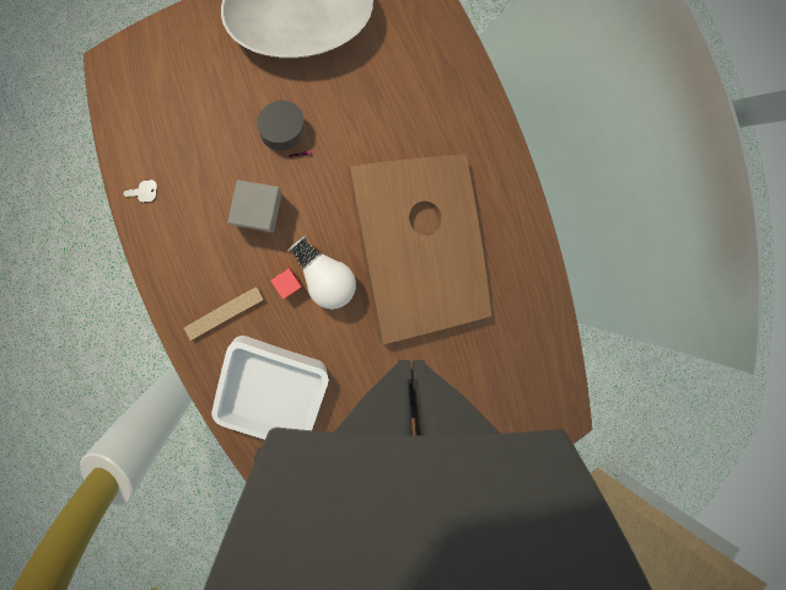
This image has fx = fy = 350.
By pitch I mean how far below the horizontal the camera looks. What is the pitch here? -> 74 degrees
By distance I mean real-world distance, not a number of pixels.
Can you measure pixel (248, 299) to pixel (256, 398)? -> 4.6 inches
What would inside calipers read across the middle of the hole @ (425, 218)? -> 1.5 inches
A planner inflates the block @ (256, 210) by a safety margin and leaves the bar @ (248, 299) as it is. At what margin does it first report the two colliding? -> 2.3 inches
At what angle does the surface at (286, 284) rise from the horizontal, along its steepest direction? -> 0 degrees
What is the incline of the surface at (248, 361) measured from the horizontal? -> 0 degrees
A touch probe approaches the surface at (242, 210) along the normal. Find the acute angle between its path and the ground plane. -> 90 degrees
